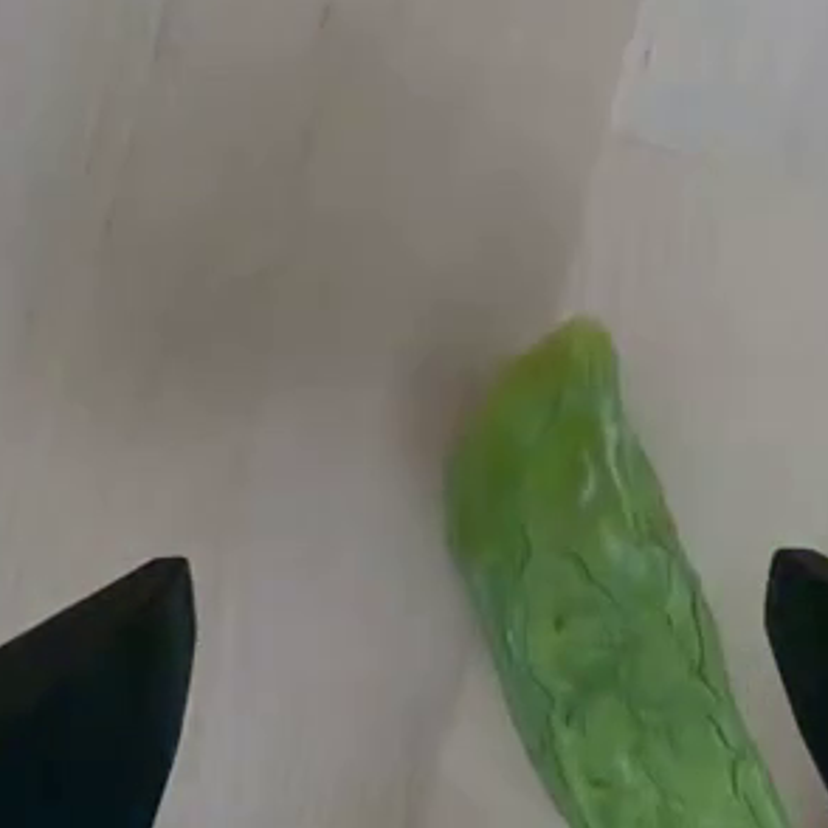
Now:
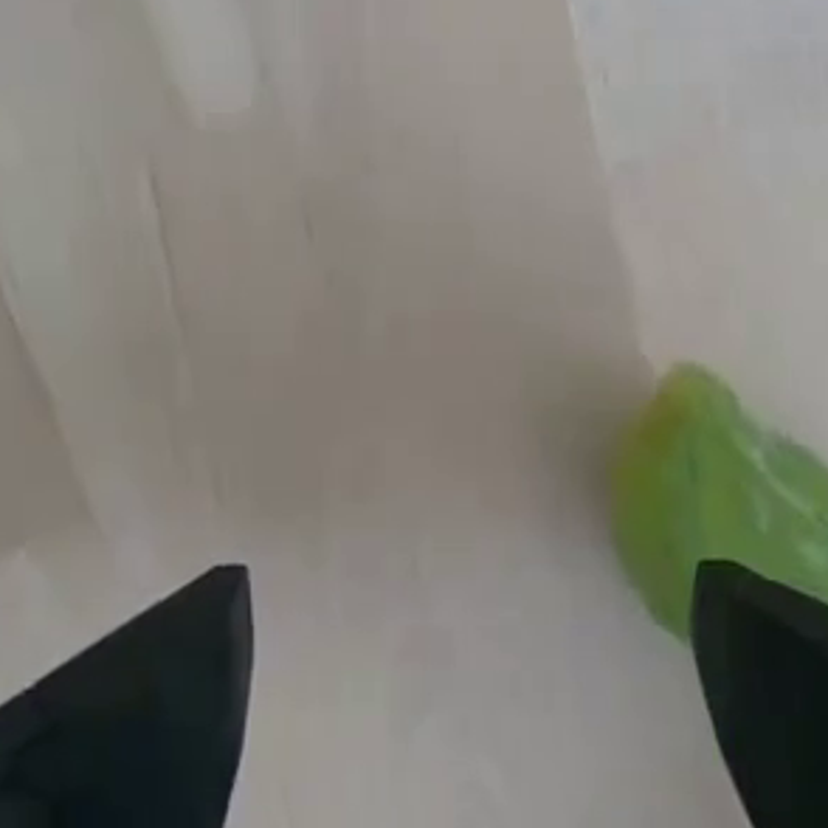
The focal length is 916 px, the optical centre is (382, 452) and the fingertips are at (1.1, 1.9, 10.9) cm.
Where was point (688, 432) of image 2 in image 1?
[566, 375]
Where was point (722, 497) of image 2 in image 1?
[561, 455]
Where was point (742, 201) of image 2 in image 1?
[705, 223]
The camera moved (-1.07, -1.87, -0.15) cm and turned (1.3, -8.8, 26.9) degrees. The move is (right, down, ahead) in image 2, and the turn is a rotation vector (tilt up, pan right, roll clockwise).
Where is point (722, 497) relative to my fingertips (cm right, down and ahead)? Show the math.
Match in image 1: (561, 455)
Lens distortion: small
With the camera's turn undone = (561, 455) rotated by (-1.3, 8.8, -26.9) degrees = (693, 358)
Shift in y = 358 - 497 = -139 px
Pixels from centre = 358 - 452 = -94 px
Depth = (focal length · move down - pixels from centre · move ahead) / shift = (916 · (-1.87) - (-94) · (-0.15)) / (-139) = (-1712.92 - 14.1) / (-139) = -1727.02 / (-139) = 12.4 cm
Right of the camera = (x - centre x) · depth / focal length = (722 - 382) · 12.4 / 916 = 4.6 cm
Down from the camera = (y - centre y) · depth / focal length = (497 - 452) · 12.4 / 916 = 0.6 cm
Offset = (right, down, depth) - fingertips = (4.6, 0.6, 12.4) - (1.1, 1.9, 10.9) = (3.5, -1.3, 1.5) cm
Would closing now pinch that exact spot? no
